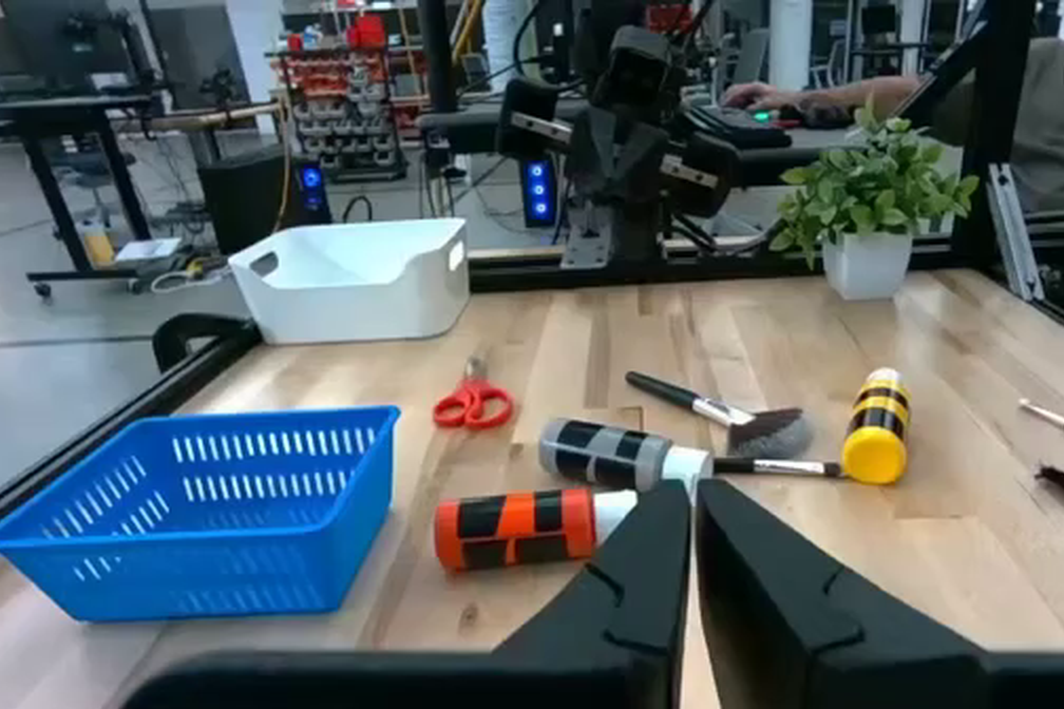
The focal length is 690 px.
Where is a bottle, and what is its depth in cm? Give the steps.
Position in the image: (875, 435)
Edge pixels: (851, 421), (906, 430)
Span in the image = √((906 - 851)² + (430 - 421)²) = 56 px
Real span ≈ 3.0 cm
Depth = focal length · real span / span in the image = 690 · 3.0 / 56 = 37.0 cm
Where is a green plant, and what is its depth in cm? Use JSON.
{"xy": [875, 188], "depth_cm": 59.7}
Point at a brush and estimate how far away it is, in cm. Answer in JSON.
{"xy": [767, 433], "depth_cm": 41.8}
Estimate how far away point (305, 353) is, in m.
0.612
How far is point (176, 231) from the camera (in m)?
4.519
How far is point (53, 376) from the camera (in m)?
2.813
